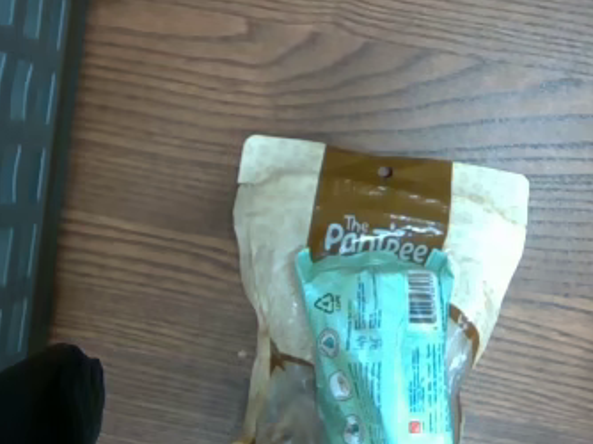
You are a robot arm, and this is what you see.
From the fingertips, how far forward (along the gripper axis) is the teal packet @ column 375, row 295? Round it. 6 in
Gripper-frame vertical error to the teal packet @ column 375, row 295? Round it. down: 4 in
